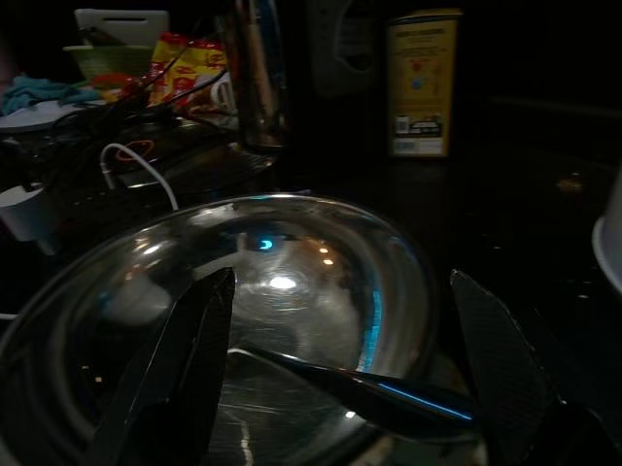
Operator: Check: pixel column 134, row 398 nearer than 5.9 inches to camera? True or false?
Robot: True
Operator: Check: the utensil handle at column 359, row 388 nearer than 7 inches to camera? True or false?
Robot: True
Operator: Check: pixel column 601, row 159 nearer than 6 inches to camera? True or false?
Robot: False
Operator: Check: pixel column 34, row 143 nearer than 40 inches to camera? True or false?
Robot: True
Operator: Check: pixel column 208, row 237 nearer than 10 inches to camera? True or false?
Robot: True
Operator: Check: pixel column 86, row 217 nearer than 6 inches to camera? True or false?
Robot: False
